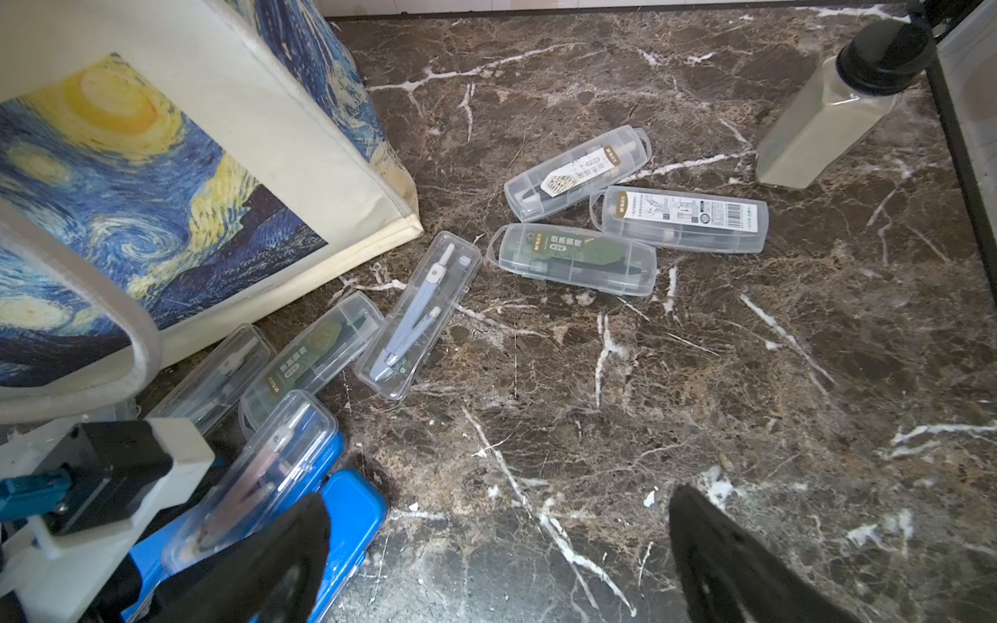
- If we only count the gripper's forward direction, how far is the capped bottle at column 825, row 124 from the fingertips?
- 209 millimetres
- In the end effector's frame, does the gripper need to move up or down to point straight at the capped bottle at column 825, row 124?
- up
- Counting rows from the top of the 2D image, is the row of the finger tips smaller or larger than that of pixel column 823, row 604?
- smaller
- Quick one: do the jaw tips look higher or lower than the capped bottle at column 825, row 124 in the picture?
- lower
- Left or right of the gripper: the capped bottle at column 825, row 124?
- right
